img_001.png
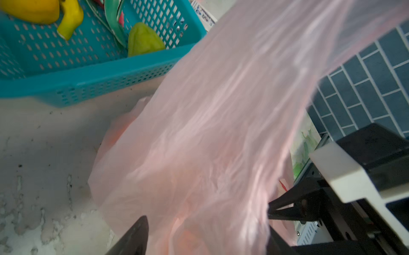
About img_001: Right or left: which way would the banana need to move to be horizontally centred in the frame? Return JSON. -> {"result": "right"}
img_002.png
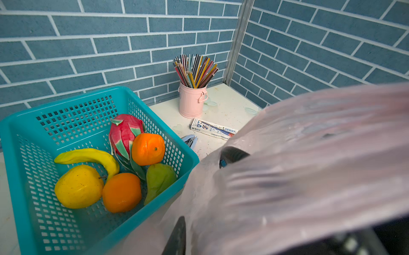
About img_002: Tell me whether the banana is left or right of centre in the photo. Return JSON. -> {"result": "left"}
